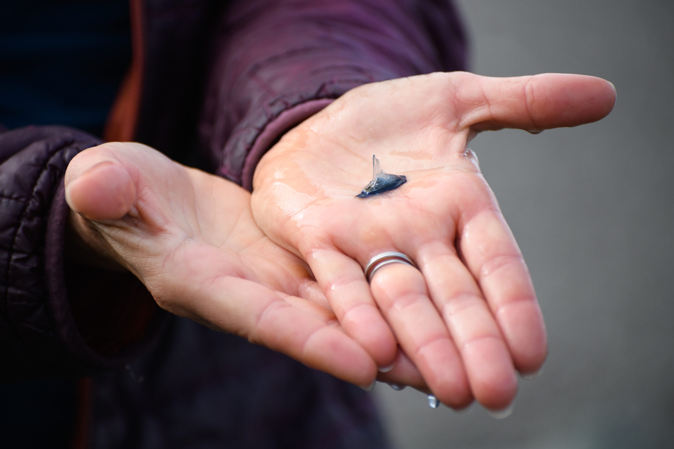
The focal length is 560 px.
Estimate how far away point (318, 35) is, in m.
0.37
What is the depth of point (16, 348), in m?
0.26
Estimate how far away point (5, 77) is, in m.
0.37
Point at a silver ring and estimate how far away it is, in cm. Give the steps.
Pixel: (385, 261)
Opposite edges: (363, 270), (406, 256)
Apparent span = √((406 - 363)² + (270 - 256)²) = 45 px
Physical span ≈ 2.1 cm
Distance from the camera = focal length · physical span / apparent span = 560 · 2.1 / 45 = 26.1 cm
